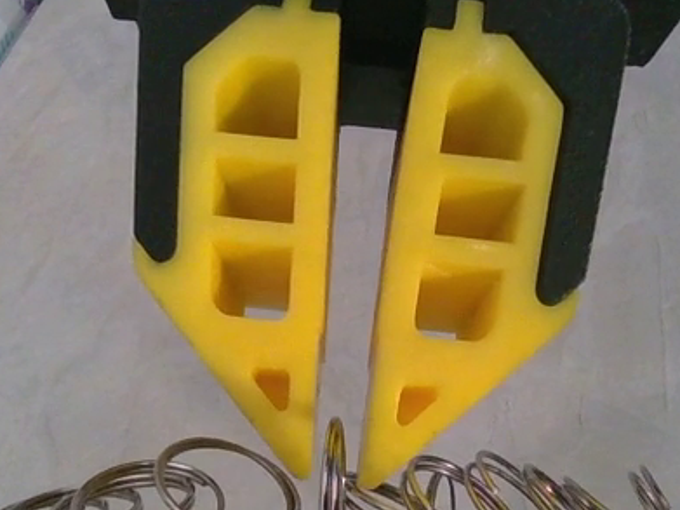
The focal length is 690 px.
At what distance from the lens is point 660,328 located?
1.116 ft

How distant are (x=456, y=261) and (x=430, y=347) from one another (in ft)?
0.038

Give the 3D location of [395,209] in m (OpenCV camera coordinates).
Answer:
(0.007, -0.006, 0.090)

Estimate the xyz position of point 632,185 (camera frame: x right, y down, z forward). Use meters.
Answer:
(0.168, -0.040, 0.398)

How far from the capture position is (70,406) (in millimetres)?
420

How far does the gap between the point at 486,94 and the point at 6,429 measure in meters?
0.426

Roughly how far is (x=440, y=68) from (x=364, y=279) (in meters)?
0.326

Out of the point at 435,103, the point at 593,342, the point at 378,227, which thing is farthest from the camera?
the point at 378,227

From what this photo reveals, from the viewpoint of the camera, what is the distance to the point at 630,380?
328 millimetres

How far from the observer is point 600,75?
89 mm

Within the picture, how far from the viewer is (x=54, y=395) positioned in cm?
42.9

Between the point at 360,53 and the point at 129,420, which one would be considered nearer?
the point at 360,53

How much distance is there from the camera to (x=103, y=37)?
2.278ft

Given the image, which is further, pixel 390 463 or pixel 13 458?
pixel 13 458

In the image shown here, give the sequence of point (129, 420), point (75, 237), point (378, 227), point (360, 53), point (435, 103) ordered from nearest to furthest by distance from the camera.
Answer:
point (435, 103) → point (360, 53) → point (129, 420) → point (378, 227) → point (75, 237)

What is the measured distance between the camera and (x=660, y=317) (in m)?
0.344

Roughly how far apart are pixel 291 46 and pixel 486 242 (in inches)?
1.39

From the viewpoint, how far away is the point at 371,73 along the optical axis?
0.404 ft

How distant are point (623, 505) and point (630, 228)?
0.155m

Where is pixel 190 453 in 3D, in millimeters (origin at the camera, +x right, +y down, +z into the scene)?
(-84, 111, 374)

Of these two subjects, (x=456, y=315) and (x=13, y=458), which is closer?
(x=456, y=315)

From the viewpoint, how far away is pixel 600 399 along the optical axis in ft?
1.071

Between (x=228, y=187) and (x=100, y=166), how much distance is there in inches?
19.99
